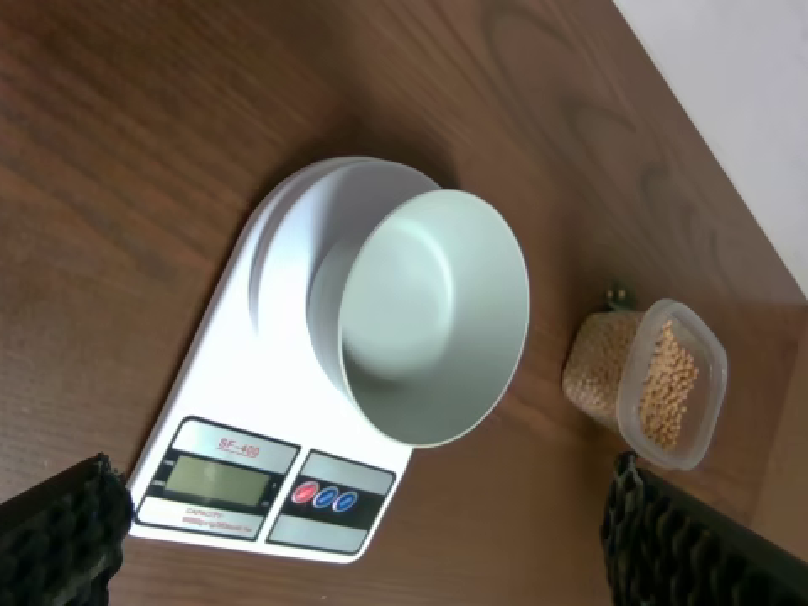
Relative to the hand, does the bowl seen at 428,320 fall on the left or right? Right
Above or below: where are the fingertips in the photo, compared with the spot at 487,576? Above
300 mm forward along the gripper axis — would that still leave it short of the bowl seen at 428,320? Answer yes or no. No
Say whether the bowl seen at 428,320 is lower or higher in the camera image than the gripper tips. Higher
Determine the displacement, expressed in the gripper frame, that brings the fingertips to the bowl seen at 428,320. Right by 32 mm / down by 71 mm / forward by 200 mm
